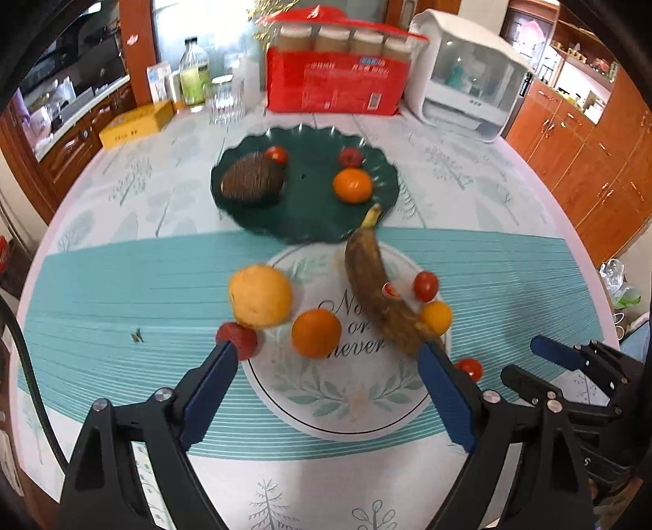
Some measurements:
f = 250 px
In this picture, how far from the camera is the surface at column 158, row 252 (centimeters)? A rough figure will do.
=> 24
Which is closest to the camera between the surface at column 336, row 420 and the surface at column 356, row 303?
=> surface at column 336, row 420
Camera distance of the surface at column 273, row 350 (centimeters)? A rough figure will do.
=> 20
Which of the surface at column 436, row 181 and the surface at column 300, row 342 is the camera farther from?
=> surface at column 436, row 181
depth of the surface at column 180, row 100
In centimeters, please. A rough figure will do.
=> 42
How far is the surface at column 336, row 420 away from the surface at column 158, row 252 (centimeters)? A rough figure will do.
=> 26
